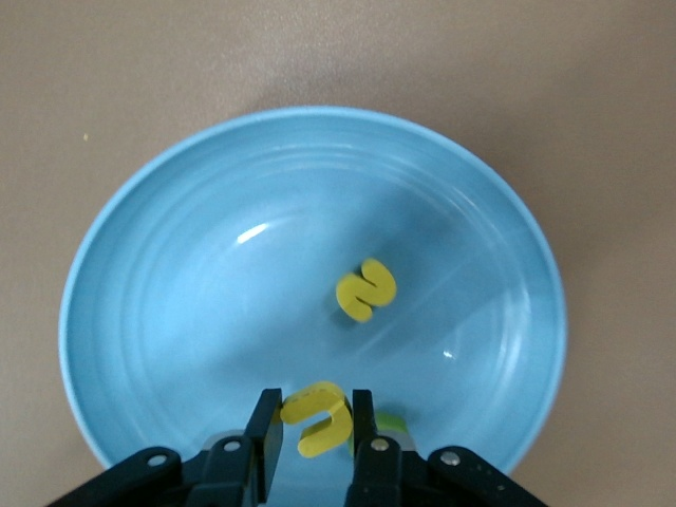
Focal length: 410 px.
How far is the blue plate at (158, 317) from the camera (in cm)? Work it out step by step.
Physical size ≈ 18.6 cm
Opposite edges: (65, 286), (561, 291)
Size in pixels = sqrt((561 - 65)^2 + (291 - 286)^2) = 496 px
Depth = focal length * physical size / size in pixels = 410 * 18.6 / 496 = 15.4 cm
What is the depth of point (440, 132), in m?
0.163
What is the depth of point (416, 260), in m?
0.170
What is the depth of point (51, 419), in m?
0.189
